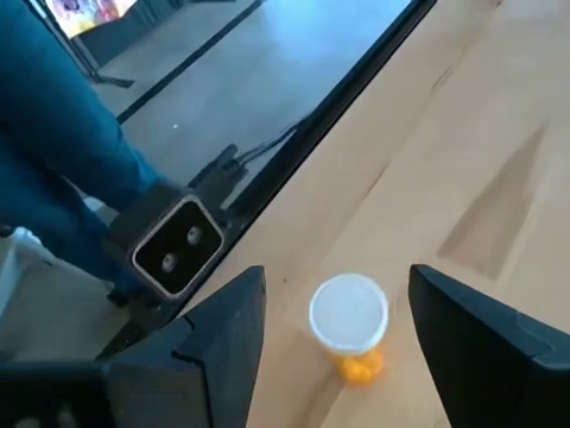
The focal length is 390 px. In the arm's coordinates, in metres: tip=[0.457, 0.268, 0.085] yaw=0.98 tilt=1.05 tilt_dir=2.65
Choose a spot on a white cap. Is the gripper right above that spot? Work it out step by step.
White cap: pixel (349, 312)
Spot straight below the gripper: (352, 317)
Error right in the image ~ 0.000 m
Error up in the image ~ 0.002 m
Image right, in the arm's axes = (cos(yaw), sin(yaw)) = (cos(0.98), sin(0.98)) = (0.557, 0.830)
Image up, in the arm's axes = (-sin(yaw), cos(yaw)) = (-0.830, 0.557)
Move = error right * image right + error up * image up = 0.000 * (0.557, 0.830) + 0.002 * (-0.830, 0.557) = (-0.002, 0.001) m
Goal = tip + move = (0.457, 0.268) + (-0.002, 0.001) = (0.455, 0.269) m
Length of the move = sqrt((-0.002)**2 + 0.001**2) = 0.002 m
Lined up (within 0.02 m)? 0.002 < 0.02, so yes
